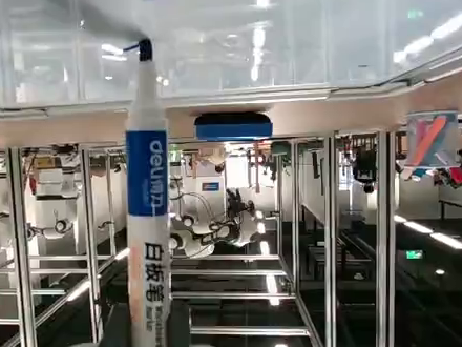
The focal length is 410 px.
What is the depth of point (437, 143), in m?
0.719
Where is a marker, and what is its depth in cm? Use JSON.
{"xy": [147, 124], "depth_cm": 12.6}
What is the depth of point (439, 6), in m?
0.123
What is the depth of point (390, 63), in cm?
20.4
